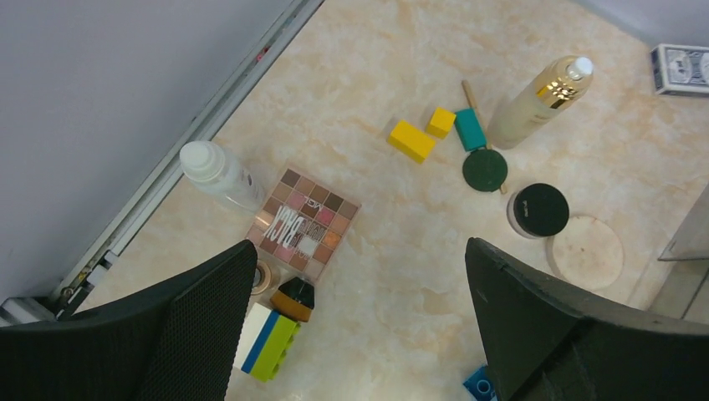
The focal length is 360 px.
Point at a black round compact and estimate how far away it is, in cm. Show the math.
Position in the image: (538, 206)
Opposite edges: (511, 225), (564, 198)
Apparent span = sqrt((564 - 511)^2 + (225 - 198)^2) = 59 px
Physical span ≈ 6.7 cm
Depth = focal length * physical span / apparent span = 360 * 6.7 / 59 = 40.9 cm
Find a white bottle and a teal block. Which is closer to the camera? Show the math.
White bottle: pixel (215, 171), depth ≈ 28.0 cm
Teal block: pixel (468, 127), depth ≈ 44.1 cm
Comparison: 28.0 < 44.1
Closer to the camera: white bottle
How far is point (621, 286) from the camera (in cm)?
42.4
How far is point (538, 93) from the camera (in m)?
0.339
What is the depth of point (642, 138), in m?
0.465
